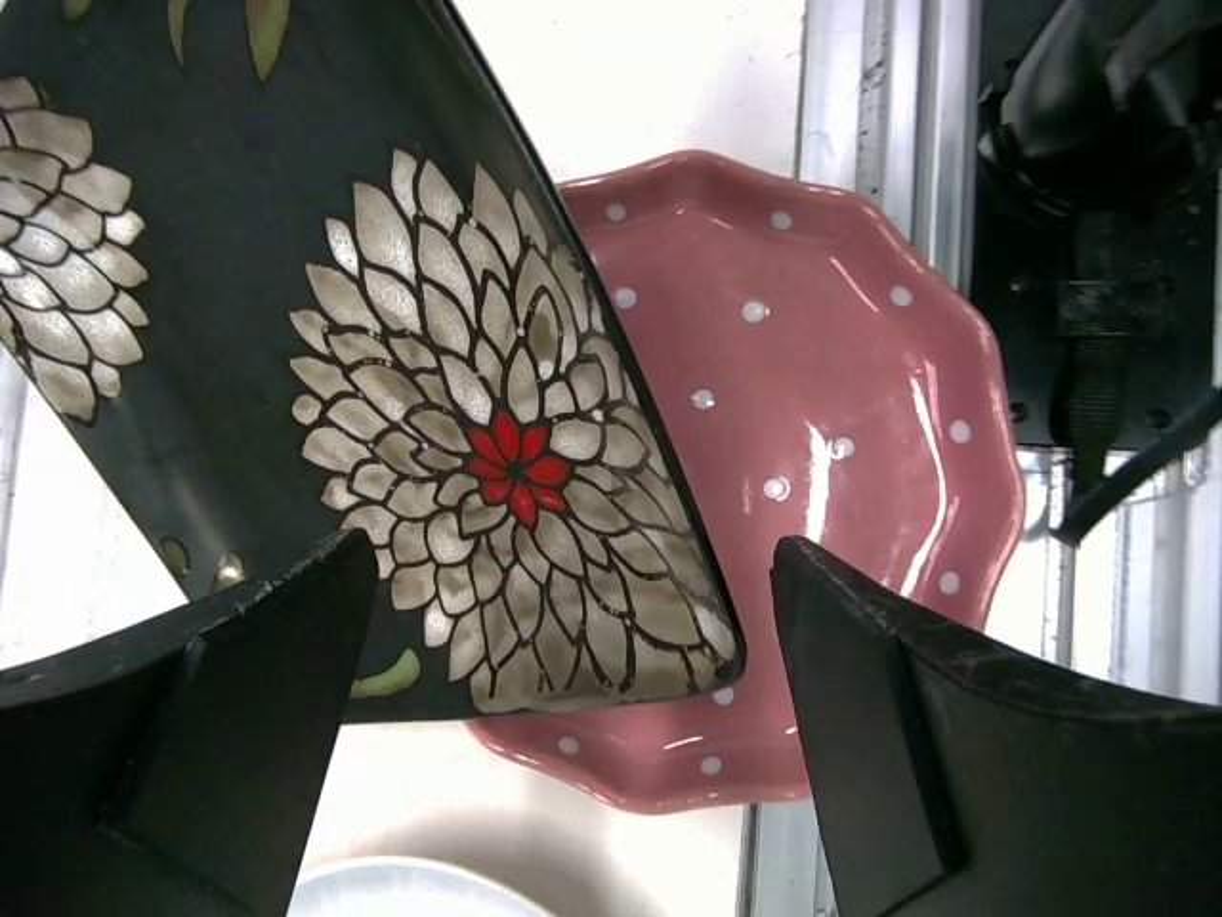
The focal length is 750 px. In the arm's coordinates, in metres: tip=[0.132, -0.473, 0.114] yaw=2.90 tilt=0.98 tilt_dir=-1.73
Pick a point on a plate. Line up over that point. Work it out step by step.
Plate: at (829, 390)
Going straight down, the gripper lands at: (584, 548)
Offset right in the picture ≈ 0.067 m
Offset up in the picture ≈ 0.047 m
Picture right, in the arm's axes = (cos(yaw), sin(yaw)) = (cos(2.90), sin(2.90)) = (-0.971, 0.239)
Picture up, in the arm's axes = (-sin(yaw), cos(yaw)) = (-0.239, -0.971)
Move = offset right × picture right + offset up × picture up = 0.067 × (-0.971, 0.239) + 0.047 × (-0.239, -0.971) = (-0.076, -0.030) m
Target = tip + move = (0.132, -0.473) + (-0.076, -0.030) = (0.056, -0.503) m
Length of the move = √((-0.076)² + (-0.030)²) = 0.082 m
Lined up before the move (within 0.02 m)? 0.082 ≥ 0.02, so no
